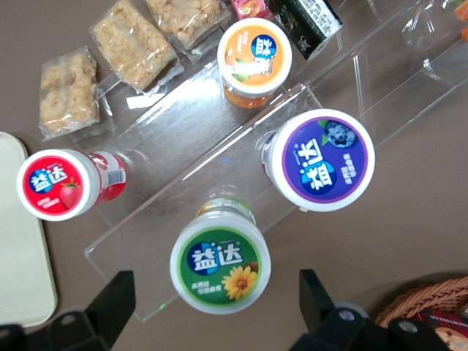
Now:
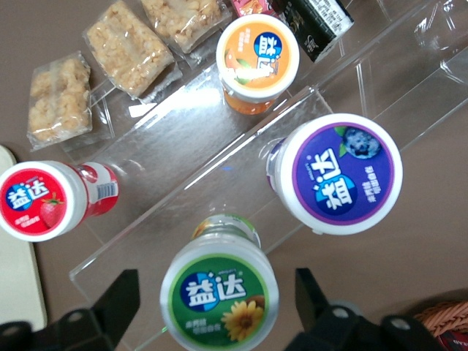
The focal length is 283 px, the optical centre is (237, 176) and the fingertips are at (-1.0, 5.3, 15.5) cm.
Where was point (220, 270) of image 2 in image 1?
[221, 241]
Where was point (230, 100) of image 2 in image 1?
[229, 95]
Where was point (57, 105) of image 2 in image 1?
[66, 98]
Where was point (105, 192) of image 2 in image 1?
[115, 179]
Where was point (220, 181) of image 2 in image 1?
[220, 169]
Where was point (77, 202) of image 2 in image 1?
[91, 186]
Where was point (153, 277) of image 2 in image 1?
[160, 253]
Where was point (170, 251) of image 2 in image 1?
[174, 231]
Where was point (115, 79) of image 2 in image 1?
[121, 73]
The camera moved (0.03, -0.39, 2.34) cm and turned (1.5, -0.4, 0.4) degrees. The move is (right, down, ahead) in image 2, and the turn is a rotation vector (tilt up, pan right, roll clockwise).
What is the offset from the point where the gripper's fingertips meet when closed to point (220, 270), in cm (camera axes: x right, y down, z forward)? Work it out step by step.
Match in image 1: (221, 241)
Lens distortion: small
With the camera's turn undone = (221, 241) rotated by (-1.5, 0.4, -0.4) degrees = (223, 249)
Parallax in y = 249 − 270 = -21 px
Pixels from centre = 249 − 176 = 73 px
Depth = (focal length × move down − pixels from centre × move ahead) / parallax = (283 × (-0.39) − 73 × 2.34) / (-21) = (-110.37 − 170.82) / (-21) = -281.19 / (-21) = 13.4 cm
Right of the camera = (x − centre x) × depth / focal length = (220 − 237) × 13.4 / 283 = -0.8 cm
Down from the camera = (y − centre y) × depth / focal length = (270 − 176) × 13.4 / 283 = 4.5 cm
Offset = (right, down, depth) − fingertips = (-0.8, 4.5, 13.4) − (-1.0, 5.3, 15.5) = (0.2, -0.8, -2.1) cm
Between the fingers? maybe
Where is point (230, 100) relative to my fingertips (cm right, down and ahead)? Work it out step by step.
Match in image 1: (229, 95)
Lens distortion: small
With the camera's turn undone = (229, 95) rotated by (-1.5, 0.4, -0.4) degrees = (230, 103)
Parallax in y = 103 − 100 = 3 px, too small to triangulate
Estimated depth ≈ 23.6 cm
Right of the camera = (x − centre x) × depth / focal length = (230 − 237) × 23.6 / 283 = -0.6 cm
Down from the camera = (y − centre y) × depth / focal length = (100 − 176) × 23.6 / 283 = -6.3 cm
Offset = (right, down, depth) − fingertips = (-0.6, -6.3, 23.6) − (-1.0, 5.3, 15.5) = (0.4, -11.6, 8.1) cm
Between the fingers? no
